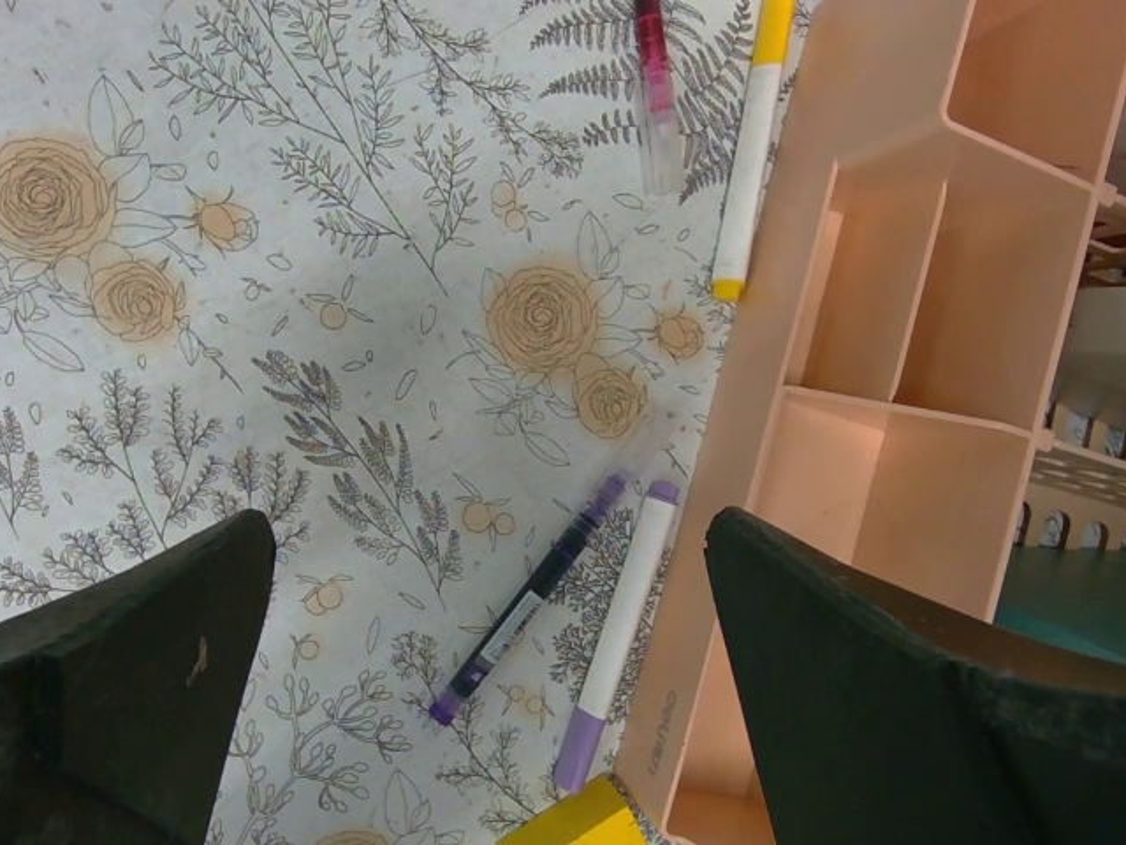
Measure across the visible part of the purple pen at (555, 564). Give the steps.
Actual span ≈ 14.4 cm
Edges: (437, 721), (666, 418)
Span in the image = sqrt((666 - 437)^2 + (721 - 418)^2) = 380 px
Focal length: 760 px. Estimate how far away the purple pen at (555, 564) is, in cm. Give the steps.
Distance = focal length * actual span / span in the image = 760 * 14.4 / 380 = 28.8 cm
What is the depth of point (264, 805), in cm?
27.0
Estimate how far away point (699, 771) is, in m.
0.309
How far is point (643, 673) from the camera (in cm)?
29.7
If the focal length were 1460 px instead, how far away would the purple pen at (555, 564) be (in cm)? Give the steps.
Distance = focal length * actual span / span in the image = 1460 * 14.4 / 380 = 55.3 cm
